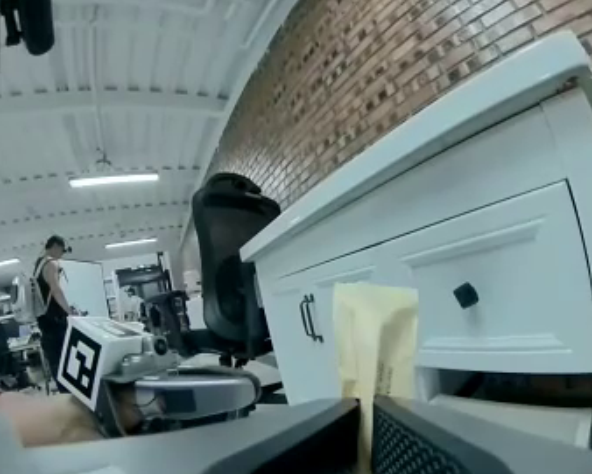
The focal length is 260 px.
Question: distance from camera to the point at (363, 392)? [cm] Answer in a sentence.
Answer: The estimated depth of the point at (363, 392) from the camera is 10.3 cm.

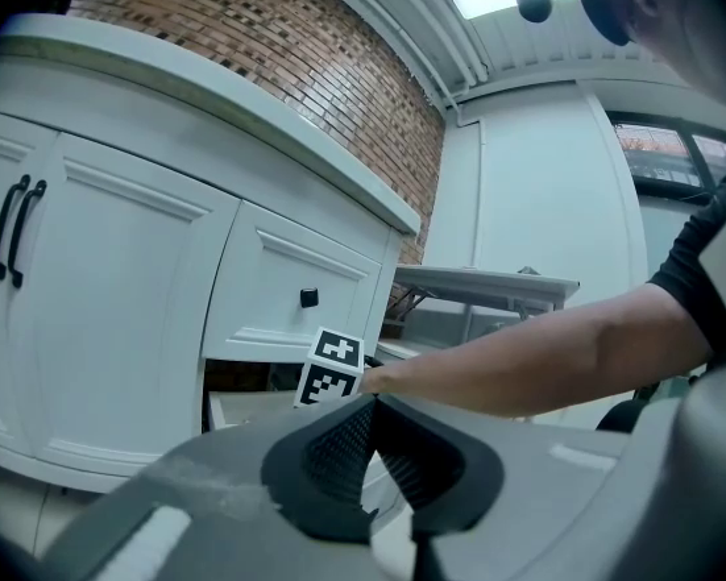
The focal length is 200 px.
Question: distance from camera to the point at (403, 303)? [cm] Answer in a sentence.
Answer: The estimated depth of the point at (403, 303) from the camera is 108.1 cm.

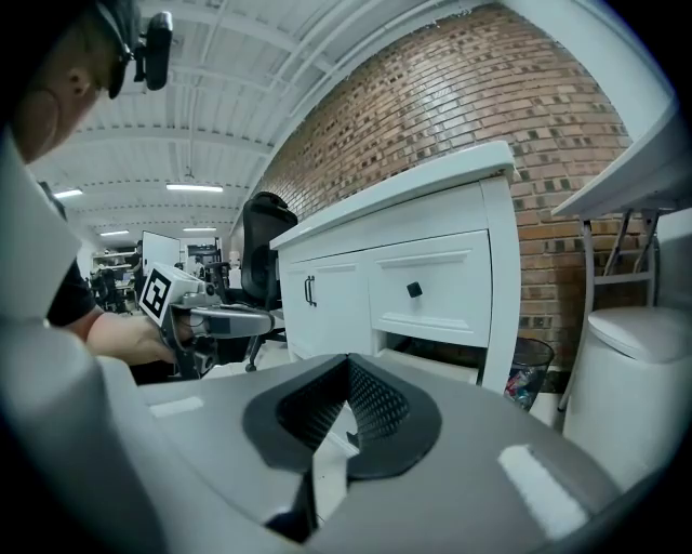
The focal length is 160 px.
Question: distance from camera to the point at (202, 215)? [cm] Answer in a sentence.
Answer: The estimated depth of the point at (202, 215) from the camera is 352.5 cm.

